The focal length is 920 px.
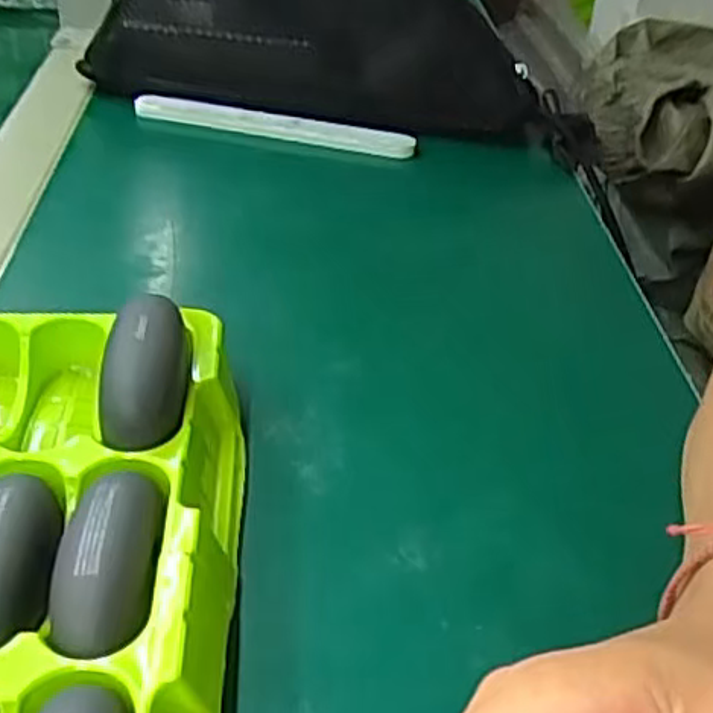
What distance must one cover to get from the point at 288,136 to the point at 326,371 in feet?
0.77

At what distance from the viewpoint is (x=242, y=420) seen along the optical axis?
0.34 metres

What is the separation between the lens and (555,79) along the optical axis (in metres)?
1.94

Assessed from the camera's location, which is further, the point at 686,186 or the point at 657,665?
the point at 686,186

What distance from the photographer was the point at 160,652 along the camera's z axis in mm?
232

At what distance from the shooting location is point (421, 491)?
1.078 ft

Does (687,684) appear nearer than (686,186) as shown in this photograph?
Yes

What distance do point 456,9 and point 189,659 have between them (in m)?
0.47

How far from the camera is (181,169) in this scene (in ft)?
1.87

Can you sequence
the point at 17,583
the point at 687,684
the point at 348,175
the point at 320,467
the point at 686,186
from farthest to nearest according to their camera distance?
1. the point at 686,186
2. the point at 348,175
3. the point at 320,467
4. the point at 17,583
5. the point at 687,684

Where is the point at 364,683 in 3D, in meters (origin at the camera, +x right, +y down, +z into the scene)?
(0.002, 0.093, 0.262)

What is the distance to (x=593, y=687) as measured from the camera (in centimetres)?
16.6

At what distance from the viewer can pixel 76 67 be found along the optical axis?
0.60m

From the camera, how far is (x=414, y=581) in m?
0.29

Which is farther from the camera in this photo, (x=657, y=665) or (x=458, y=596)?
(x=458, y=596)

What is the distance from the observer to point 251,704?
0.826ft

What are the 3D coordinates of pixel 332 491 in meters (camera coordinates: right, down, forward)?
(-0.008, 0.048, 0.323)

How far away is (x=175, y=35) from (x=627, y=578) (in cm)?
43.4

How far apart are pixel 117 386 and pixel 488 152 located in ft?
1.17

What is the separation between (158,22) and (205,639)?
0.44 meters

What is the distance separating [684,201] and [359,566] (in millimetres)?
1260

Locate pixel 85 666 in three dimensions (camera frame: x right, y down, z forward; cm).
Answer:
(-6.7, 7.6, 22.9)

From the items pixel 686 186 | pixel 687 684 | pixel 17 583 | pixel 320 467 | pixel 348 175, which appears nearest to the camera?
pixel 687 684
